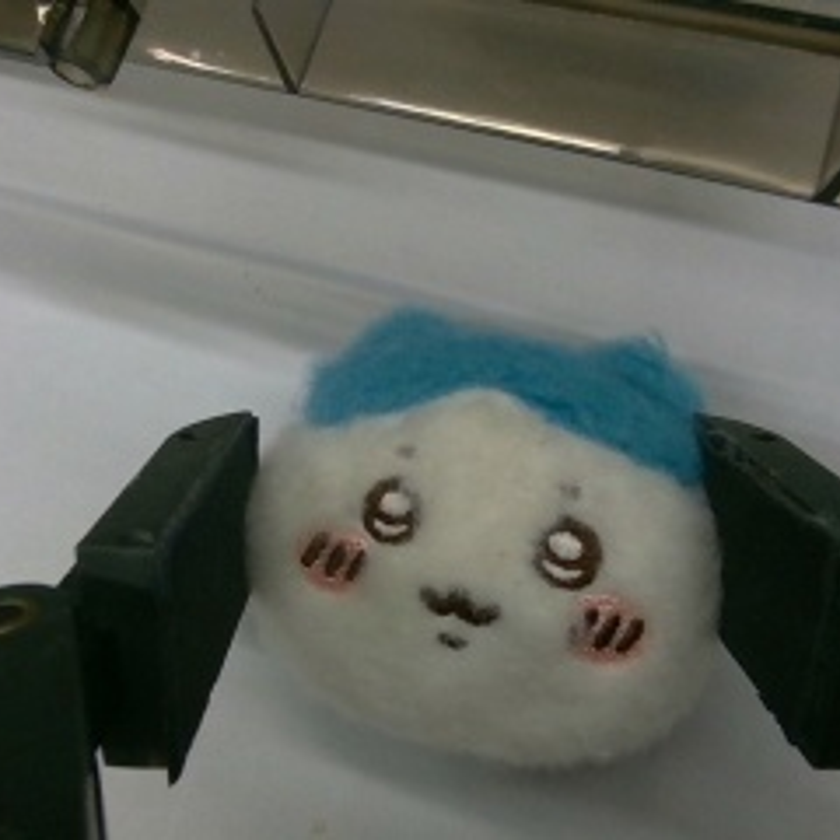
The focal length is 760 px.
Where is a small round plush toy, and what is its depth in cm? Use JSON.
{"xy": [484, 565], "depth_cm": 7.5}
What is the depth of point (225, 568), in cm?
8.0
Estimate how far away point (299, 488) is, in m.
0.082
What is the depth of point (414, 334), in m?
0.087
